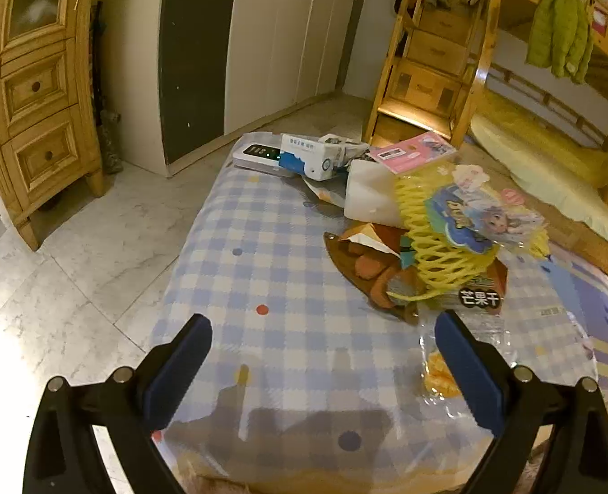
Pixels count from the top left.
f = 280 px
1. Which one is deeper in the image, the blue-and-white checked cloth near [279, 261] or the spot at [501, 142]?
spot at [501, 142]
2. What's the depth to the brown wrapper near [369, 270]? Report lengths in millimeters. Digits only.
228
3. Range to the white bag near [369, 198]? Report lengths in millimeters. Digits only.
233
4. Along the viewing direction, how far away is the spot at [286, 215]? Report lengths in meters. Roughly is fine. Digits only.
0.29
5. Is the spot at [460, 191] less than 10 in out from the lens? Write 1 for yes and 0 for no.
1
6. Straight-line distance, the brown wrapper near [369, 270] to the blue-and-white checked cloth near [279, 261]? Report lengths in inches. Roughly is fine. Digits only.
3
